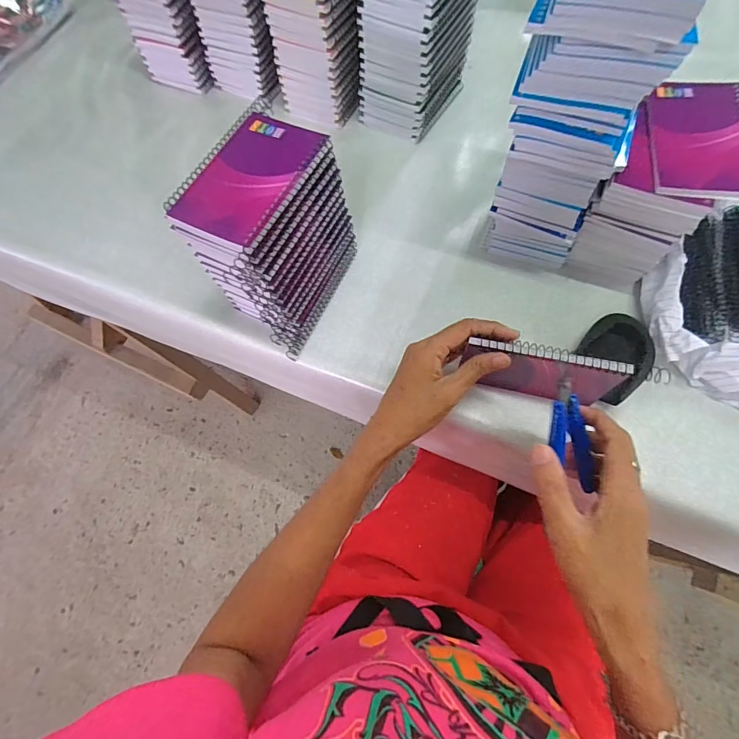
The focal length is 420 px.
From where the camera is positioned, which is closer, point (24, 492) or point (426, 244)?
point (426, 244)

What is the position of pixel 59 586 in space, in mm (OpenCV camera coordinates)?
(-765, 535, 1034)

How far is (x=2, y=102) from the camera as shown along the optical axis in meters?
0.60

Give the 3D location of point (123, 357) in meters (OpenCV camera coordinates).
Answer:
(-0.645, -0.031, 1.100)

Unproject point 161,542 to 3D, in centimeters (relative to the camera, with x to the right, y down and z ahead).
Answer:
(-53.8, 44.9, 108.6)

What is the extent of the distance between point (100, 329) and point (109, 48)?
2.055 feet

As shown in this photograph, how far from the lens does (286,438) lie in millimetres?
1197

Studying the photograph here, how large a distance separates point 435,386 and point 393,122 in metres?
0.39

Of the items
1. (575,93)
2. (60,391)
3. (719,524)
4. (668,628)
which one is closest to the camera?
(575,93)

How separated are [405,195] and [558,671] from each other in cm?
54.8

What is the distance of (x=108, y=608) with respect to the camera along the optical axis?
1023 millimetres

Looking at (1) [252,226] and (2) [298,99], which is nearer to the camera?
(1) [252,226]

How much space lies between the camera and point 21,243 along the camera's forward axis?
51.6 centimetres

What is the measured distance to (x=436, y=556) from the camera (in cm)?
51.7

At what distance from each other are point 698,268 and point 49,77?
2.978ft

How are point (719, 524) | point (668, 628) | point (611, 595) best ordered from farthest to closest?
point (668, 628), point (719, 524), point (611, 595)

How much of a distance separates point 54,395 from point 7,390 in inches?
5.26

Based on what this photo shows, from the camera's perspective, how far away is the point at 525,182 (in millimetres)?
390

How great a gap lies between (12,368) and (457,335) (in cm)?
144.1

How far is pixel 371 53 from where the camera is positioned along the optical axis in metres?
0.48

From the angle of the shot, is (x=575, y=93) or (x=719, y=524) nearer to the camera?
(x=575, y=93)

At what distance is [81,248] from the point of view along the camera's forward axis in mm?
508

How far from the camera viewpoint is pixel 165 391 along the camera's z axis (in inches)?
48.50
